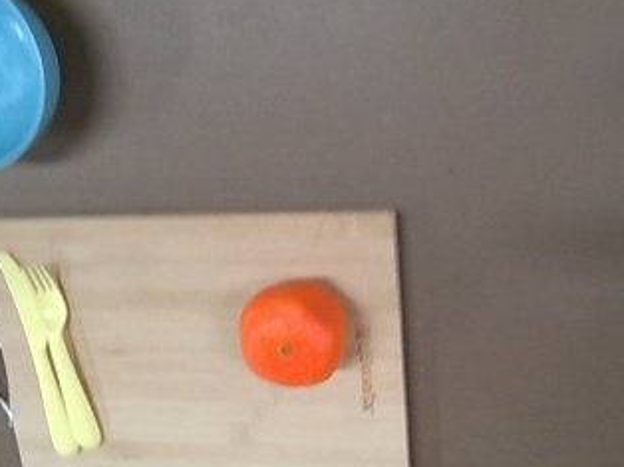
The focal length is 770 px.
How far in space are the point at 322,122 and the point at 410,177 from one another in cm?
7.1

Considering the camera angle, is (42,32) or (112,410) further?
(112,410)

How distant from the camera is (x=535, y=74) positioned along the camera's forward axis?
49.2cm

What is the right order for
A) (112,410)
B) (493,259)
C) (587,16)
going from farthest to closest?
(112,410), (493,259), (587,16)

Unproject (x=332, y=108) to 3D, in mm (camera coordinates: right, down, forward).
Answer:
(15, -86, 531)

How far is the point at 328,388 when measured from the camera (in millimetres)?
577

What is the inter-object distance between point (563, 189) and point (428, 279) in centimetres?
11.3

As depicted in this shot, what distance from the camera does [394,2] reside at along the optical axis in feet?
1.65

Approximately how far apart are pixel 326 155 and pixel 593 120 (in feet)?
0.59

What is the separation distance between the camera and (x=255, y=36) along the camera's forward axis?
0.53 metres

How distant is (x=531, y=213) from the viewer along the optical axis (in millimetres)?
516

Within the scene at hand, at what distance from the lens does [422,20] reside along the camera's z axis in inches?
19.72

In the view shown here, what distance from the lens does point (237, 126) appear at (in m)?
0.55

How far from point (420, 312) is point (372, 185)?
9.9 centimetres

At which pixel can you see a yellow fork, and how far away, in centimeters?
(76, 398), 62.7 centimeters

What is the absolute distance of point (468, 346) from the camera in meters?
0.55

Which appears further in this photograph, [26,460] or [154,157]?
[26,460]

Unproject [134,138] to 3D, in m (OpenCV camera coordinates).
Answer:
(-0.128, -0.069, 0.574)
